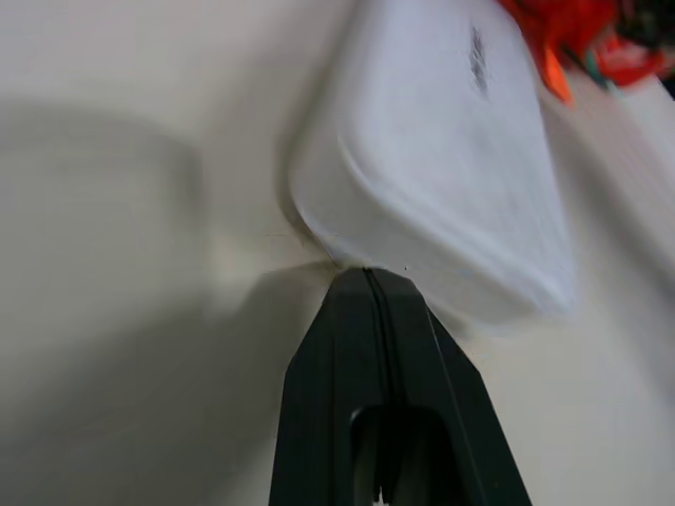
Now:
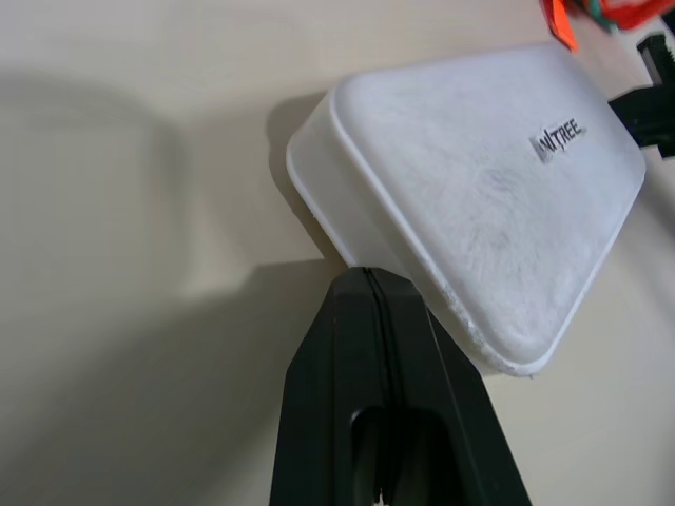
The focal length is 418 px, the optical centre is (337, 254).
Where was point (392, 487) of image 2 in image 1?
on the gripper
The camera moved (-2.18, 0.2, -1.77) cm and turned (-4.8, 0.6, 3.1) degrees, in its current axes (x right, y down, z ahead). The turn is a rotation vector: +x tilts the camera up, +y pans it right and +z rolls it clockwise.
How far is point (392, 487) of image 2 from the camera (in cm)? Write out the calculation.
Match in image 1: it moves with the camera, so can't triangulate
Estimated depth ≈ 6.6 cm
